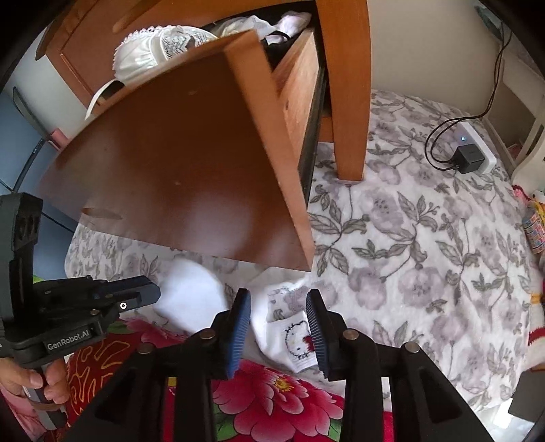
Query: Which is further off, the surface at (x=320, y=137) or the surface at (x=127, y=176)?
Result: The surface at (x=320, y=137)
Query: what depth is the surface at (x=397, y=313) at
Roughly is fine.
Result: 224 mm
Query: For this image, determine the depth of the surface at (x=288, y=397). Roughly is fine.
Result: 140 mm
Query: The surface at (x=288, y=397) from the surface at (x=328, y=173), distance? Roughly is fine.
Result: 317 mm
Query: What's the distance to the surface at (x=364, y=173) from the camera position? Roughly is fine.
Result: 313 mm
